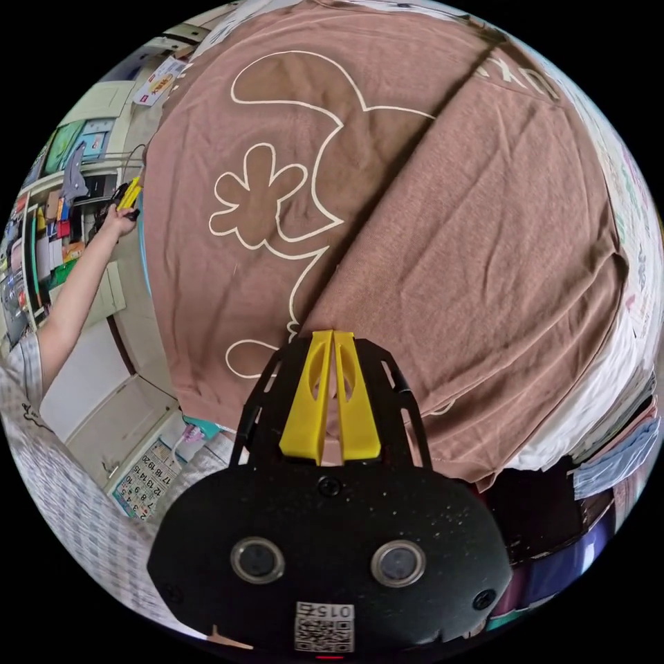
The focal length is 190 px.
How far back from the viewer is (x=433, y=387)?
0.189m

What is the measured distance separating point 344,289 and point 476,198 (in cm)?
14.1

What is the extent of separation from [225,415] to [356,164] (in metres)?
0.433

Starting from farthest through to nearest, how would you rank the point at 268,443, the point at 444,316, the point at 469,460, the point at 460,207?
the point at 469,460 > the point at 444,316 > the point at 460,207 > the point at 268,443

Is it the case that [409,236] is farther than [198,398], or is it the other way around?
[198,398]

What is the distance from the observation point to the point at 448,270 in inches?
5.40

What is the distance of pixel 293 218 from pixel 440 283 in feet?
0.459

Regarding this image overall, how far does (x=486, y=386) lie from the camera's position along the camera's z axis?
0.184 metres

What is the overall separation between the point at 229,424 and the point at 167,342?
20.5cm

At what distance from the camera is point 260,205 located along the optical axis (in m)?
0.149

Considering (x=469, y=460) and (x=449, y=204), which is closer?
(x=449, y=204)

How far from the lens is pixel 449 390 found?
0.185 m

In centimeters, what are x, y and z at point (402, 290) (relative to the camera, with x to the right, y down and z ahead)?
(6.1, -4.0, 15.4)

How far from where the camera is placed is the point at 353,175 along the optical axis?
4.93 inches

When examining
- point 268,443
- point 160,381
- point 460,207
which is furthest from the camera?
point 160,381

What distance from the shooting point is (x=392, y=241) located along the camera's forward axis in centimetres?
13.6

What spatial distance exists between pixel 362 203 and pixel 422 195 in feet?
0.161

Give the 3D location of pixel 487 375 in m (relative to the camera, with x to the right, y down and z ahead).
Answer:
(0.172, 0.041, 0.169)

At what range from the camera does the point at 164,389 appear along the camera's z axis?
6.337 feet

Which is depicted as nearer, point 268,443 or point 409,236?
point 268,443

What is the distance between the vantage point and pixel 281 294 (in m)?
0.187

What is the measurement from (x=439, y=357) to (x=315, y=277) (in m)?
0.145

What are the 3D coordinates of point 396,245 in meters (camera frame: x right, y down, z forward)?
(0.052, -0.073, 0.137)
